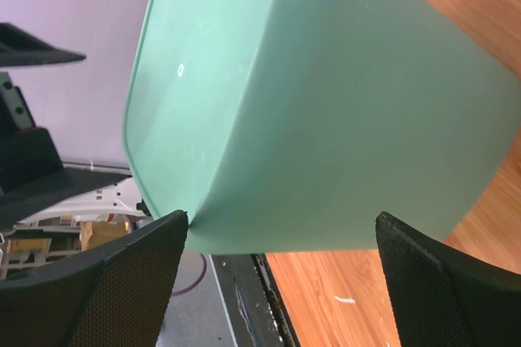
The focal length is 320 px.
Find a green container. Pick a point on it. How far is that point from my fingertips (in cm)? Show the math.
Where the fingertips would meet: at (281, 218), depth ≈ 14.9 cm
Green container: at (323, 113), depth ≈ 14.8 cm
Ahead = object depth − fingertip depth = 14.8 − 14.9 = -0.1 cm
Right of the fingertips ≈ 2.0 cm
Down from the fingertips ≈ -4.9 cm
Total distance = √(ahead² + right² + down²) = √((-0.1)² + 2.0² + (-4.9)²) = 5.3 cm
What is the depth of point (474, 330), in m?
0.068
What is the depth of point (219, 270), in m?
0.625
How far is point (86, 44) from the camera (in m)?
0.630
